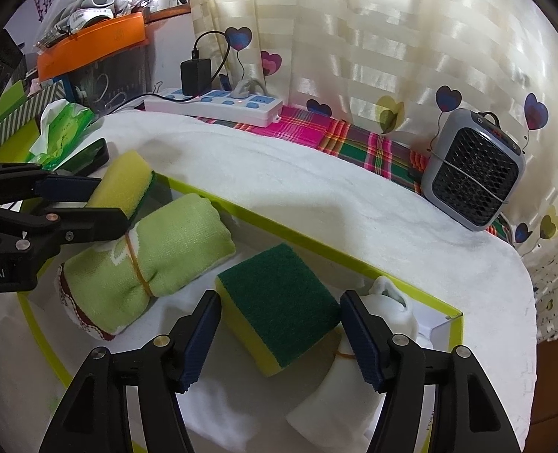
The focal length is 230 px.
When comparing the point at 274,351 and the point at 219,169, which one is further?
the point at 219,169

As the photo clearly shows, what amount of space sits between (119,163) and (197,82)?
10.64 inches

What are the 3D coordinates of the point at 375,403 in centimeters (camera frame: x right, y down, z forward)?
(4.3, 7.8, 7.3)

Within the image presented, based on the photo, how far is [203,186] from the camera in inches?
7.94

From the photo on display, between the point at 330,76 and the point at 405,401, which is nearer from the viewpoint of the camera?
the point at 405,401

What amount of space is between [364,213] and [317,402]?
16.6cm

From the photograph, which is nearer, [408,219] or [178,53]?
[408,219]

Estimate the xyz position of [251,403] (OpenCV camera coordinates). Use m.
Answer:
(-0.015, 0.095, 0.097)

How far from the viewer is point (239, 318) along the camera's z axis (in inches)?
4.26

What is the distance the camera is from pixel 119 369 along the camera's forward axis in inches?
2.20

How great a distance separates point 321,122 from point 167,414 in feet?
1.303

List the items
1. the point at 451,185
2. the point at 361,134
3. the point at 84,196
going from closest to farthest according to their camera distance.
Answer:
the point at 84,196
the point at 451,185
the point at 361,134

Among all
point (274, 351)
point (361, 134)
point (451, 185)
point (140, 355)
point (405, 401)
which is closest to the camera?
point (405, 401)

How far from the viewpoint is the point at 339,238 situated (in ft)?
0.593

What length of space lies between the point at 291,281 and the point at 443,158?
22.8cm

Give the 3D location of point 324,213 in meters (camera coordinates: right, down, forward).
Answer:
(0.040, -0.011, 0.197)

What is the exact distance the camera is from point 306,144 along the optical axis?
29.5 centimetres

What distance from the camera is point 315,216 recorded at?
0.636 feet

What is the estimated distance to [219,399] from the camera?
0.096m

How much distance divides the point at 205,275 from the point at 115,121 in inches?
13.09

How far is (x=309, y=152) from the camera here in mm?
267

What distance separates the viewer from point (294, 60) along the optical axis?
12.27 inches

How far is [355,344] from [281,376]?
5.0cm
